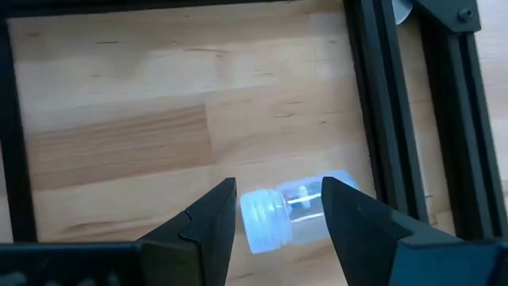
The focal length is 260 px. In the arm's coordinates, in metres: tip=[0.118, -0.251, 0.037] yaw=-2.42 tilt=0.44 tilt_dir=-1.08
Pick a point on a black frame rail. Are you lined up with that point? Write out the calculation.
Black frame rail: at (448, 16)
Spot straight below the gripper: (266, 178)
Gap right in the image ≈ 0.111 m
Gap up in the image ≈ 0.101 m
Image right, in the arm's axes = (cos(yaw), sin(yaw)) = (cos(-2.42), sin(-2.42)) = (-0.751, -0.661)
Image up, in the arm's axes = (-sin(yaw), cos(yaw)) = (0.661, -0.751)
Move = gap right × image right + gap up × image up = 0.111 × (-0.751, -0.661) + 0.101 × (0.661, -0.751) = (-0.017, -0.149) m
Goal = tip + move = (0.118, -0.251) + (-0.017, -0.149) = (0.101, -0.400) m
Distance to move = √((-0.017)² + (-0.149)²) = 0.150 m
Lined up (within 0.02 m)? 0.150 ≥ 0.02, so no
